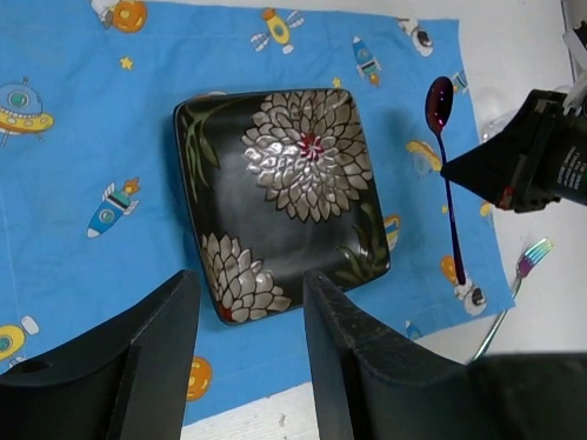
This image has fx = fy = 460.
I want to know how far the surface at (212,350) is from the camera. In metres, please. Approx. 0.385 m
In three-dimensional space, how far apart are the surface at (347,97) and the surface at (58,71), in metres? Approx. 0.259 m
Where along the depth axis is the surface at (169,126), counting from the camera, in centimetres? Approx. 38.7 cm
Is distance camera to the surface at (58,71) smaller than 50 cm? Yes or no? Yes
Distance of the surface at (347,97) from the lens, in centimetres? Approx. 45.5 cm
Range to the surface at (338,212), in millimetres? Approx. 454 mm
